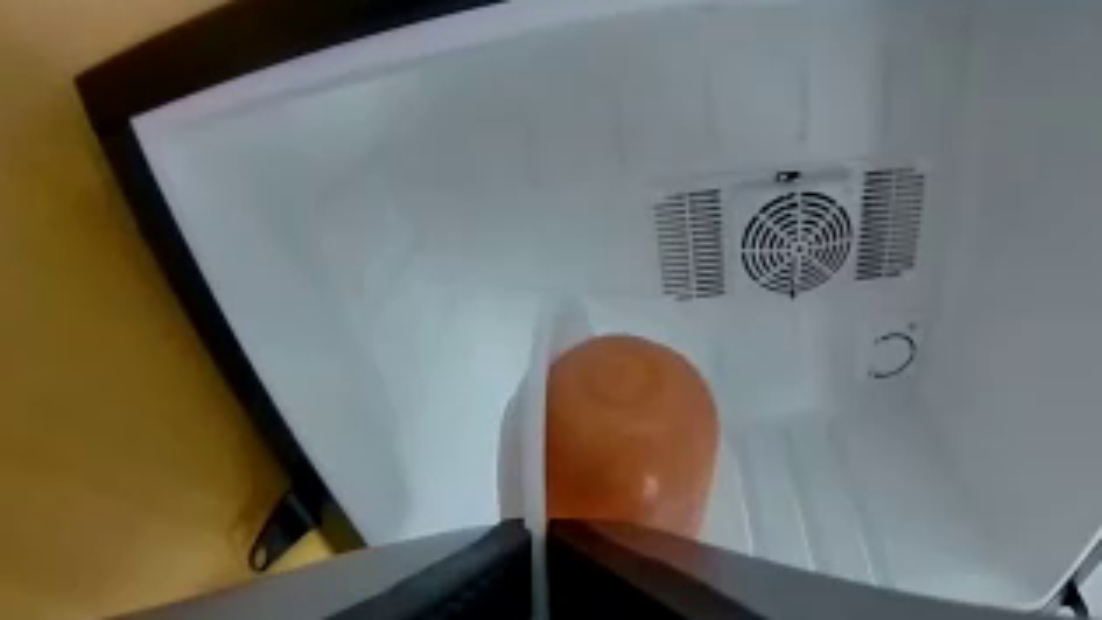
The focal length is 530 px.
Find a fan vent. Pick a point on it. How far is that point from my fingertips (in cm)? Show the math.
Where the fingertips would meet: at (571, 506), depth ≈ 11.0 cm
Fan vent: at (788, 232), depth ≈ 34.9 cm
Ahead = object depth - fingertip depth = 34.9 - 11.0 = 23.9 cm
Right of the fingertips ≈ 17.0 cm
Down from the fingertips ≈ -7.5 cm
Straight-line distance = √(ahead² + right² + down²) = √(23.9² + 17.0² + (-7.5)²) = 30.3 cm
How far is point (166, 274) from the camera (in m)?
0.180
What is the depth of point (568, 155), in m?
0.346
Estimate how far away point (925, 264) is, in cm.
34.6
